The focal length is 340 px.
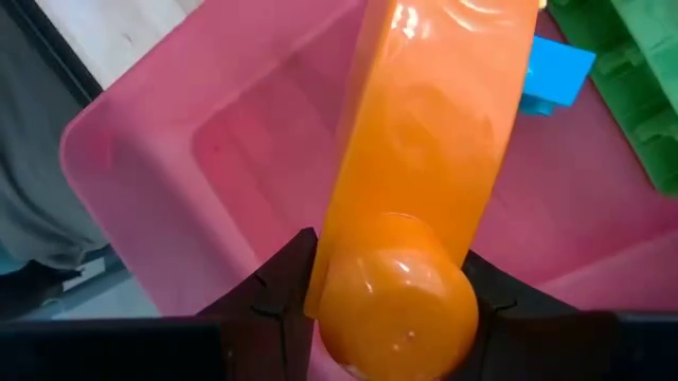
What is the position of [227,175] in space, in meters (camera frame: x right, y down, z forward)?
(-0.064, -0.008, 0.201)

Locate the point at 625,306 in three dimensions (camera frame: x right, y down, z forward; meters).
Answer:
(0.138, 0.057, 0.163)

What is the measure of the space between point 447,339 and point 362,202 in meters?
0.032

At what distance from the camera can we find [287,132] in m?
0.188

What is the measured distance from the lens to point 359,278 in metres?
0.064

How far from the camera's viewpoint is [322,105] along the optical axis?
0.180 metres

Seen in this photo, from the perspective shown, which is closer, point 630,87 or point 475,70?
point 475,70

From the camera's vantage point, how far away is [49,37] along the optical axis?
208mm

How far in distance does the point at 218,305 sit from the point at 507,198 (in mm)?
151

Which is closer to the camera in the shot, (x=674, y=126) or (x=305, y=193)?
(x=674, y=126)

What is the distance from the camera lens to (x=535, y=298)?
62 millimetres

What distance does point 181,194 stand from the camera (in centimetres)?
20.9

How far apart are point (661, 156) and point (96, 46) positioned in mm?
292

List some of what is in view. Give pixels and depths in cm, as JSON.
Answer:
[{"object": "pink tray", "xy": [159, 138], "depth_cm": 20.0}, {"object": "orange brick", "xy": [425, 181], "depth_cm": 7.6}]

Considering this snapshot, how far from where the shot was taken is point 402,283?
0.202ft

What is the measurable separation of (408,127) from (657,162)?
136 millimetres

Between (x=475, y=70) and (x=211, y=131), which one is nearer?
(x=475, y=70)

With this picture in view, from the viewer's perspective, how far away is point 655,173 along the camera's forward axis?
0.144 metres
